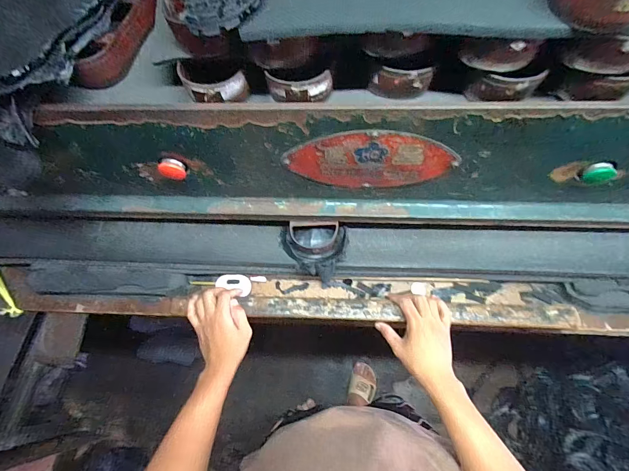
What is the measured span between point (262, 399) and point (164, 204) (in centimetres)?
111.1

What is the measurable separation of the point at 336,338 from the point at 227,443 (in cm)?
61.1

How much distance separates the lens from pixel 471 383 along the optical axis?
4.556 feet

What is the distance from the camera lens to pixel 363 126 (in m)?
0.381

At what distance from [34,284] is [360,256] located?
0.633m

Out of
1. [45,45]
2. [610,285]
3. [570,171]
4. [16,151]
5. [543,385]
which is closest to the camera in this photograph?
[45,45]

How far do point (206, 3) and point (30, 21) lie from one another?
0.219m

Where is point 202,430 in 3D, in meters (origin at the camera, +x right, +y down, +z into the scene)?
(-0.156, 0.273, 0.451)

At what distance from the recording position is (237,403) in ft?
4.525

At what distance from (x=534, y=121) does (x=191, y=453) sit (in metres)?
0.587

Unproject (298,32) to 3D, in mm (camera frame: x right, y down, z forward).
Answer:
(-15, -197, 313)

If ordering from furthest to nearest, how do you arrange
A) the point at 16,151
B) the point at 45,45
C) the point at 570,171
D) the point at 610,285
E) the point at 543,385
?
1. the point at 543,385
2. the point at 610,285
3. the point at 570,171
4. the point at 16,151
5. the point at 45,45

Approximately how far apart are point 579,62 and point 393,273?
1.235 feet

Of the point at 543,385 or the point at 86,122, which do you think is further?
the point at 543,385

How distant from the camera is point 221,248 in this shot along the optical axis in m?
0.606

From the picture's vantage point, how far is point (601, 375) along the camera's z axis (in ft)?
3.997

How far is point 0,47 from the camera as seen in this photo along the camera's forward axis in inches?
13.47

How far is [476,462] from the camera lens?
41.1cm

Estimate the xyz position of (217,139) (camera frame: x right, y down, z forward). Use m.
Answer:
(-0.124, -0.124, 0.414)

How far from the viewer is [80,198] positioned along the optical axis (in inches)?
22.51

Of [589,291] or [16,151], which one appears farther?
[589,291]

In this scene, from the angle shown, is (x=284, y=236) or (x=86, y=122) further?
(x=284, y=236)

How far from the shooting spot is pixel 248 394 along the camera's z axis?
139.2 cm
